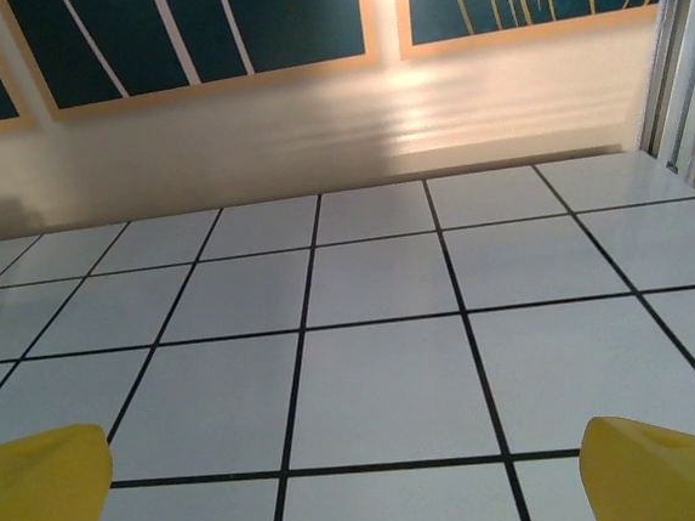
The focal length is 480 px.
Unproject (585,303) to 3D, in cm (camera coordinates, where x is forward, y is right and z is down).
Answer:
(28.4, 13.9, 2.5)

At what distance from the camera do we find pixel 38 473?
7.1cm

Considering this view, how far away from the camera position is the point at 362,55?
441 mm

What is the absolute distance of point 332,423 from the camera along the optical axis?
0.779ft

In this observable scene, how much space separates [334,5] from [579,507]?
40.9cm

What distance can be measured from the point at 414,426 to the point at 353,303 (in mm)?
106

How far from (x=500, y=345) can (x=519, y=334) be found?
0.014 m

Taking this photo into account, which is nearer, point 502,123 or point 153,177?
point 502,123

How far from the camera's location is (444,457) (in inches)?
8.38

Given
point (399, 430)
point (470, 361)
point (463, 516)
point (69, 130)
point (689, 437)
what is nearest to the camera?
point (689, 437)

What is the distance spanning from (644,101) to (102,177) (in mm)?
547

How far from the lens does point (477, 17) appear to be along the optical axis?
1.394 ft

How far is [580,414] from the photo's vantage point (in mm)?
221

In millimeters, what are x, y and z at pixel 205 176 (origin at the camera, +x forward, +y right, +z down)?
(500, -150, -88)

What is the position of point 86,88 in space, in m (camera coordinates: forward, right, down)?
(0.455, -0.253, -0.167)

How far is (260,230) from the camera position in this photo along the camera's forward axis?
0.425 meters

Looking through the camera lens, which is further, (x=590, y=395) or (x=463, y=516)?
(x=590, y=395)

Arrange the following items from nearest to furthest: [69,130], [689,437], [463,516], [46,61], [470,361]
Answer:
[689,437], [463,516], [470,361], [46,61], [69,130]

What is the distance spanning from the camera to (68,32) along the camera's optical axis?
0.430 meters

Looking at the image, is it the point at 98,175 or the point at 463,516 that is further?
the point at 98,175

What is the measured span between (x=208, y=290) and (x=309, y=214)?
12.4 cm

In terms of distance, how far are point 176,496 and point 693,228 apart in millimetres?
357

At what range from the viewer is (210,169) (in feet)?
1.630
